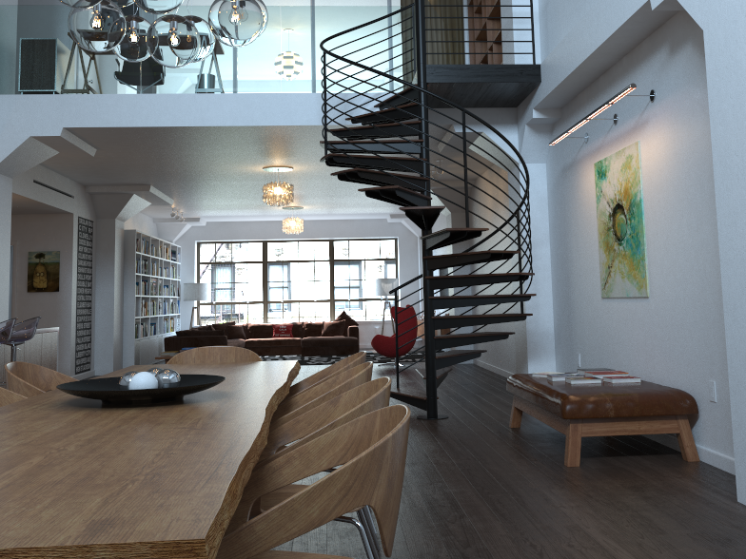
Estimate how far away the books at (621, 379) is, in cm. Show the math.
Opposite edges: (602, 381), (641, 379)
Real size: about 28.1 cm
Apparent size = sqrt((641 - 602)^2 + (381 - 379)^2) = 39 px
Focal length: about 840 px
Distance from the camera = focal length * real size / apparent size = 840 * 28.1 / 39 = 605.2 cm
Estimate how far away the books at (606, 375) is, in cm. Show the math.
Opposite edges: (585, 375), (628, 374)
Real size: about 33.6 cm
Apparent size = sqrt((628 - 585)^2 + (375 - 374)^2) = 43 px
Distance from the camera = focal length * real size / apparent size = 840 * 33.6 / 43 = 656.4 cm
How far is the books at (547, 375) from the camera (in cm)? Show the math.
Opposite edges: (529, 374), (564, 375)
Real size: about 28.1 cm
Apparent size = sqrt((564 - 529)^2 + (375 - 374)^2) = 35 px
Distance from the camera = focal length * real size / apparent size = 840 * 28.1 / 35 = 674.4 cm
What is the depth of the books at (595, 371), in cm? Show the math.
Opposite edges: (577, 371), (619, 371)
Real size: about 34.4 cm
Apparent size = 619 - 577 = 42 px
Distance from the camera = focal length * real size / apparent size = 840 * 34.4 / 42 = 688.0 cm
